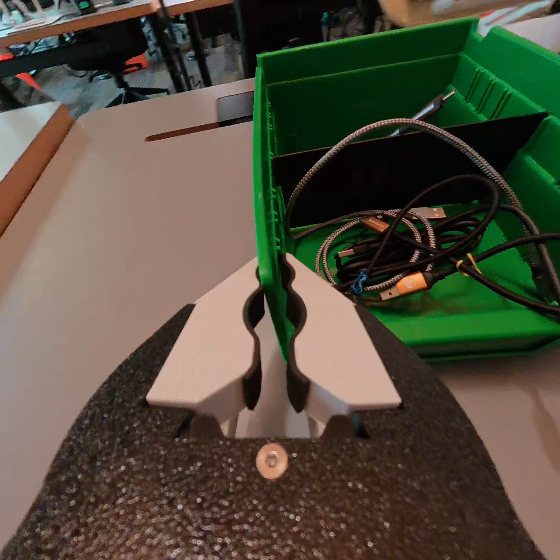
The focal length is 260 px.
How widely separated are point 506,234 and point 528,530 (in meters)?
0.197

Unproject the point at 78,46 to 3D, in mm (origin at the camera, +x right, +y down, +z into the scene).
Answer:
(-958, -1104, 1220)

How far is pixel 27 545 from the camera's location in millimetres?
41

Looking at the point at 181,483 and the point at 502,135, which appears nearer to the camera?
the point at 181,483

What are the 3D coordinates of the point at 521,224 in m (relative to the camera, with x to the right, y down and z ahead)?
(0.186, -0.042, 0.204)

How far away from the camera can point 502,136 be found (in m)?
0.196

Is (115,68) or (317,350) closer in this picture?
(317,350)

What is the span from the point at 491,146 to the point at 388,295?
14.1cm

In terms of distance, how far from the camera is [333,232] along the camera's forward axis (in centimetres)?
24.6

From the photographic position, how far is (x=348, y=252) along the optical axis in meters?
0.208

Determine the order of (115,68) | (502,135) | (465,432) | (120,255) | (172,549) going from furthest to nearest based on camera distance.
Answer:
1. (115,68)
2. (120,255)
3. (502,135)
4. (465,432)
5. (172,549)

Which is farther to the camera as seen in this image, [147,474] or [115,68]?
[115,68]

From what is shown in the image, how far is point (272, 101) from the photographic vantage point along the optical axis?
291 millimetres

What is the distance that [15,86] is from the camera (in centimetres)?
173.8

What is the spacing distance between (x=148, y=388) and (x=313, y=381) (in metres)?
0.043

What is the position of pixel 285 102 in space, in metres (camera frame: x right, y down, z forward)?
(0.006, -0.199, 0.293)

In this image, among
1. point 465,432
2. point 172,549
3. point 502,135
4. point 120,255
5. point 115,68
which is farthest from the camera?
point 115,68

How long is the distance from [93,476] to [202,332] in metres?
0.042

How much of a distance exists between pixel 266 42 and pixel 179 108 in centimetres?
154.0

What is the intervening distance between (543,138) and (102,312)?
371mm

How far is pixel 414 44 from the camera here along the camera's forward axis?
259mm

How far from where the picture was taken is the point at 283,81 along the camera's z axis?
0.920ft

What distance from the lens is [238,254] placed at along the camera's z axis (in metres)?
0.251
